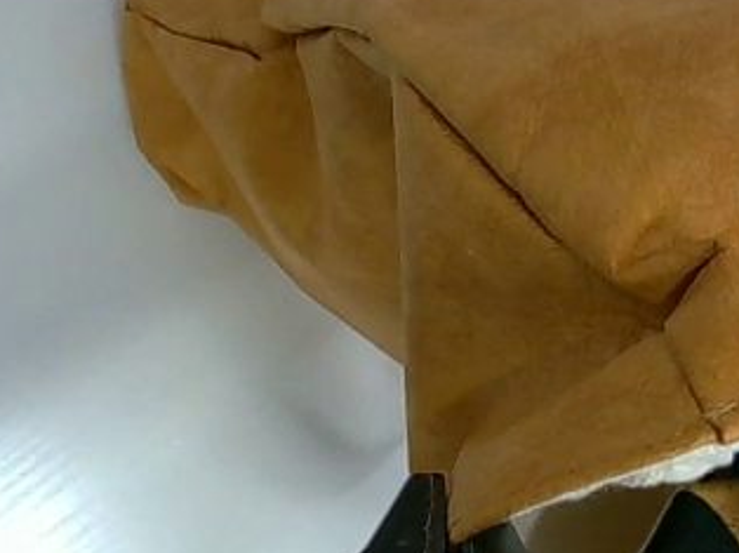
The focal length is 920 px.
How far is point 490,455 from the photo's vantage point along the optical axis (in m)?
0.116

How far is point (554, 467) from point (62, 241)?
228 millimetres

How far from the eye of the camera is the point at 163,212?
1.039ft

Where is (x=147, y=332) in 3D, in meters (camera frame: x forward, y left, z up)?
(0.320, 0.075, -0.020)

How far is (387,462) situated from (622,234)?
28.2 centimetres

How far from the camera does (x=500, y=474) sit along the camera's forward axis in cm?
11.2

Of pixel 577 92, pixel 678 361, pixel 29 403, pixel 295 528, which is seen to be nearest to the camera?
pixel 678 361

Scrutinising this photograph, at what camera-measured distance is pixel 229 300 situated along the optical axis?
33.5 centimetres

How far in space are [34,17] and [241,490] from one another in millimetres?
176

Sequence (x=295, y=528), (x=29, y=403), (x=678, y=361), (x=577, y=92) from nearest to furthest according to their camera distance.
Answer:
(x=678, y=361), (x=577, y=92), (x=29, y=403), (x=295, y=528)

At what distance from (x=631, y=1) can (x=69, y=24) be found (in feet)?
0.650

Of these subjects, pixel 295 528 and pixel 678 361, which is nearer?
pixel 678 361

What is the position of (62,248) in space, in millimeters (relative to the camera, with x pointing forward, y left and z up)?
(300, 96, 8)

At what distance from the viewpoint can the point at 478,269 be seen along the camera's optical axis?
0.138 meters

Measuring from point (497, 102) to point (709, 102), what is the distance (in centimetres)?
3.0

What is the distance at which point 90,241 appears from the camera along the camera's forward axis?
30.5cm

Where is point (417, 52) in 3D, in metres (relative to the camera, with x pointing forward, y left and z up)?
(0.156, -0.008, 0.036)

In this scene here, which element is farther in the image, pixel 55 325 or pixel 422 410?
pixel 55 325

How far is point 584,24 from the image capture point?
0.144 metres

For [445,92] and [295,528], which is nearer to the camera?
[445,92]

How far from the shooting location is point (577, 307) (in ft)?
0.422

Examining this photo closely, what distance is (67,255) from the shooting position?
30.2 centimetres
